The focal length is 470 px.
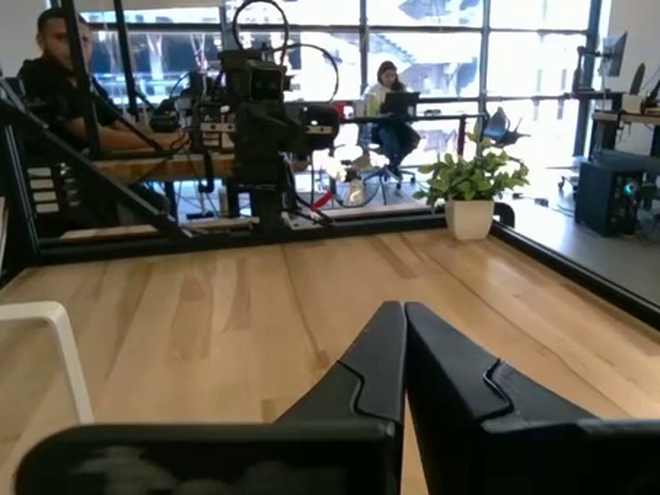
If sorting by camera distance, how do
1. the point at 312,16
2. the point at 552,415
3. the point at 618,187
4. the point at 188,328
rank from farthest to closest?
the point at 312,16
the point at 618,187
the point at 188,328
the point at 552,415

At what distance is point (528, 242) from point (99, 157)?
157.6cm

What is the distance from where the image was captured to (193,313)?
0.56 meters

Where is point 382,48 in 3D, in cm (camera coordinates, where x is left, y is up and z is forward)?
(-51.2, 192.1, 453.9)

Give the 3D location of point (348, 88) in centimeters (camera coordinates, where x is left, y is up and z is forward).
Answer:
(-19.2, 155.7, 462.1)

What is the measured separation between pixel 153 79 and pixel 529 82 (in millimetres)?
3476

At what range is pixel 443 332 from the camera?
3.43 inches

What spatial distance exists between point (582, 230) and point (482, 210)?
3.25 meters

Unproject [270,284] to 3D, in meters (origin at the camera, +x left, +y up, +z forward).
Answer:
(0.077, -0.049, 0.632)

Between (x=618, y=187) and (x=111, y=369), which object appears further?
(x=618, y=187)

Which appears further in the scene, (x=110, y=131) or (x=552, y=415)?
(x=110, y=131)

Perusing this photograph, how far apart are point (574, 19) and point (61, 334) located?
5344 millimetres

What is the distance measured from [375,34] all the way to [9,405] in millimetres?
4684

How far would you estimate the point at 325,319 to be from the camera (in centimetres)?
53.2

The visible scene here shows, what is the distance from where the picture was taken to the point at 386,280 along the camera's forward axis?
2.066 ft

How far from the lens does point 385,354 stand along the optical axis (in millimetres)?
78

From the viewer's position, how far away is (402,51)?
4539 millimetres

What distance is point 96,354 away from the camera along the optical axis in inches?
19.01

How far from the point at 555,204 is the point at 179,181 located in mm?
3539

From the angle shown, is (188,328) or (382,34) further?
(382,34)

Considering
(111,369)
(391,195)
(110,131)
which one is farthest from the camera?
(391,195)

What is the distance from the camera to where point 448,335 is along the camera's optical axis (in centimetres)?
8.5

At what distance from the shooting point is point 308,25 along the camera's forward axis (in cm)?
447.7
